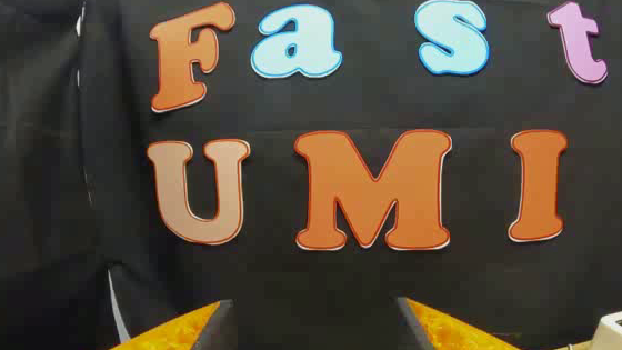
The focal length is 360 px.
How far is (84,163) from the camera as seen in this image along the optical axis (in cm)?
97.8

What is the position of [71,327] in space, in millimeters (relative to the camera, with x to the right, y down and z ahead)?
(-696, 516, 776)

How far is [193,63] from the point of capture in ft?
3.035

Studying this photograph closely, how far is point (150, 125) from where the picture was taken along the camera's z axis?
0.961m

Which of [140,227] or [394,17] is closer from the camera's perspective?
[394,17]

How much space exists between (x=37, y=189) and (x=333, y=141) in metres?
0.795

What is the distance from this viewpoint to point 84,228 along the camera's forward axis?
92.4cm

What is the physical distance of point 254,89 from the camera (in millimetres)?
869

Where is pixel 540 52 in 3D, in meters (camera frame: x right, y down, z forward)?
(0.575, -0.339, 0.702)

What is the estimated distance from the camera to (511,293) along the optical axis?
71.4 cm

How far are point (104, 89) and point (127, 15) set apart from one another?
0.309 metres

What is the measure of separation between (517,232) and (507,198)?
96 mm

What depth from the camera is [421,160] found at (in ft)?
2.489

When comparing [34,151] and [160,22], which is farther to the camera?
[160,22]

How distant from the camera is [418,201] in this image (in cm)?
76.3

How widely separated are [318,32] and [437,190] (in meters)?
0.523

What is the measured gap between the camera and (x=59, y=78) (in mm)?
891

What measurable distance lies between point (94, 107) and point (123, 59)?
0.664ft

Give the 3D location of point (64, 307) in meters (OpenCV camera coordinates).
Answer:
(-0.695, 0.436, 0.766)

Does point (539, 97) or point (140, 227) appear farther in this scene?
point (140, 227)

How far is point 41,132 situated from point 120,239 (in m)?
0.454
